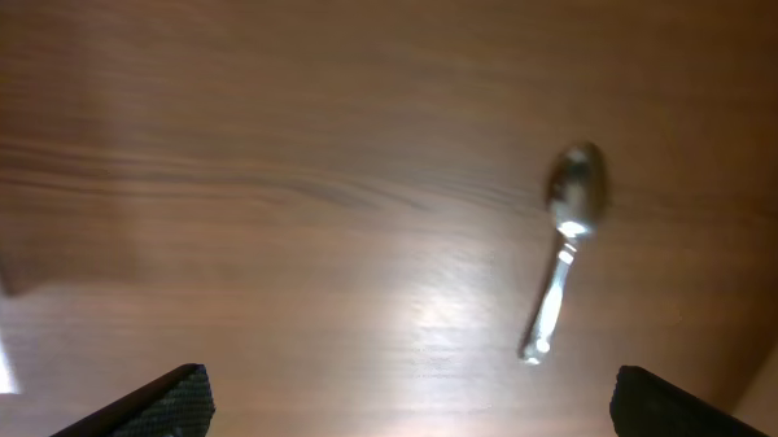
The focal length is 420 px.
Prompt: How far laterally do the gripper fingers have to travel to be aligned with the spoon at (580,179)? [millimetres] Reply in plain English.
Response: About 119 mm to the right.

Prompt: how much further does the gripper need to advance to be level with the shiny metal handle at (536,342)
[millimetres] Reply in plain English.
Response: About 215 mm along the axis.

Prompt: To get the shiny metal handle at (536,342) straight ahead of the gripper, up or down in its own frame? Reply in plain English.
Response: It's down.

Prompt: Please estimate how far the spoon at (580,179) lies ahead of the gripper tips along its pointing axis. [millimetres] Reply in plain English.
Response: Approx. 211 mm.

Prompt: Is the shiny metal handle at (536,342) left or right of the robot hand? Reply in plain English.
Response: Pretty sure it's right.

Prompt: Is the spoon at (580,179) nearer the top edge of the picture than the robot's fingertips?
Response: Yes.

